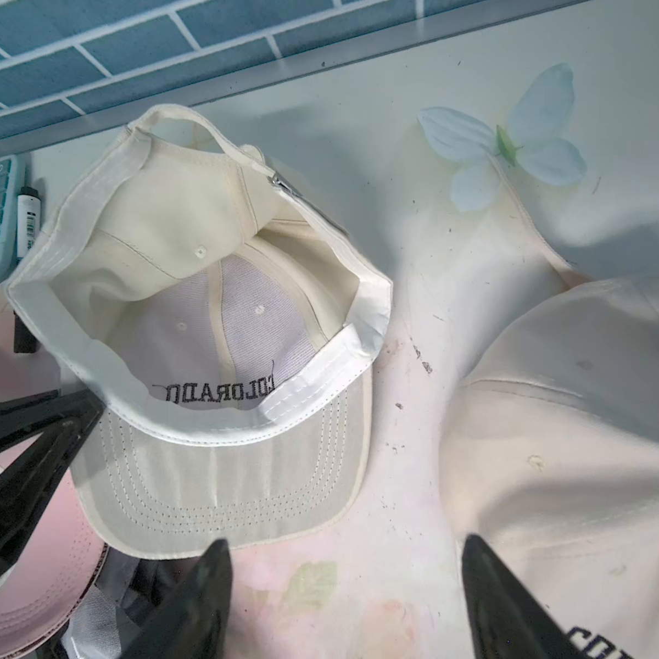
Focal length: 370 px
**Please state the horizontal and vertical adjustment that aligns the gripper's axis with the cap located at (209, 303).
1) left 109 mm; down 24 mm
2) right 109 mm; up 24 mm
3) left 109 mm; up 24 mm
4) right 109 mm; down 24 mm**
1)

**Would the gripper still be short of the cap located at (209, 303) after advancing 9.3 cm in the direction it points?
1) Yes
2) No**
1)

